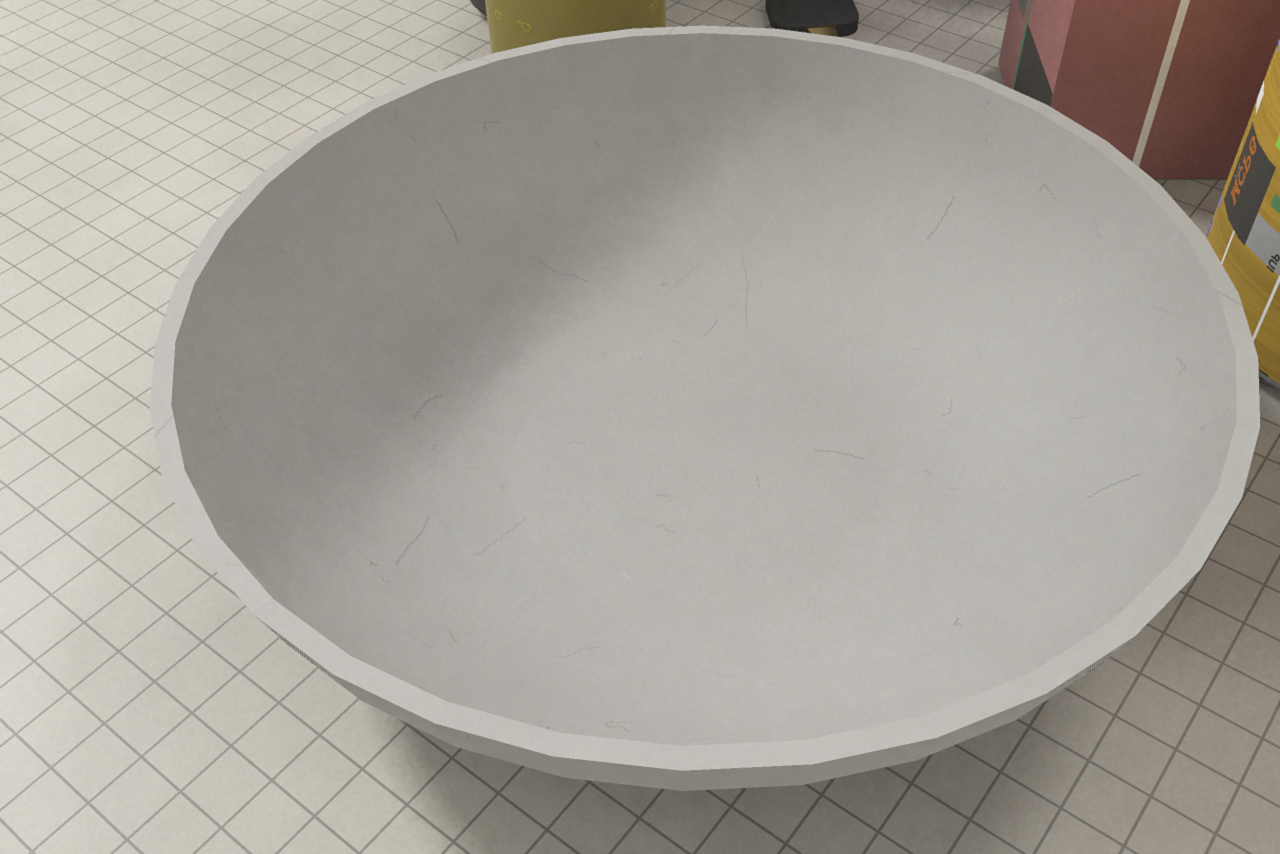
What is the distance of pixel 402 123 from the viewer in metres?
0.24

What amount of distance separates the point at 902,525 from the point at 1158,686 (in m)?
0.05

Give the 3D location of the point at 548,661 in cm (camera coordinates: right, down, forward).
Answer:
(-1.4, 3.6, 19.0)

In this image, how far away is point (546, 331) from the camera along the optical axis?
24.6cm

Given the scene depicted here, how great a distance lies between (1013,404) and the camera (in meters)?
0.22

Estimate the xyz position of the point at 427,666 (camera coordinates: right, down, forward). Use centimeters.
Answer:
(-3.0, 3.4, 17.7)

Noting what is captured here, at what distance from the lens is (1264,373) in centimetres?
23.2

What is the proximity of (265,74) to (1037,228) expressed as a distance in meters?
0.21

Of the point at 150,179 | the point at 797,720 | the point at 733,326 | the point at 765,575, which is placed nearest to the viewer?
the point at 797,720

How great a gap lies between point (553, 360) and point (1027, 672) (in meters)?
0.11

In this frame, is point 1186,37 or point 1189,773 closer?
point 1189,773

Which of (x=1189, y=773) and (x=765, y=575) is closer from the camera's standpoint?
(x=1189, y=773)

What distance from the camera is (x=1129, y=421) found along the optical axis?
199 mm

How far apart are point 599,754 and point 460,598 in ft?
0.22

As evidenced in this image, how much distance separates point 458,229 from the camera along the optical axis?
0.24 m

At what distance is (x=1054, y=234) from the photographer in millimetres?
225

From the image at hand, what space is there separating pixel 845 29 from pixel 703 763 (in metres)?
0.25

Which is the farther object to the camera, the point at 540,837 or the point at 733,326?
the point at 733,326

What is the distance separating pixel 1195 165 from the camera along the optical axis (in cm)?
28.0

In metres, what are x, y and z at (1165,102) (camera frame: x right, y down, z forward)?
(0.113, -0.070, 0.269)

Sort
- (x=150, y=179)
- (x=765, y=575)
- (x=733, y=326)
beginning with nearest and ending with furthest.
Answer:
(x=765, y=575)
(x=733, y=326)
(x=150, y=179)

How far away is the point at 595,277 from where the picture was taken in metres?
0.25

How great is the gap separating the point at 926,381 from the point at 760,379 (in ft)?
0.10
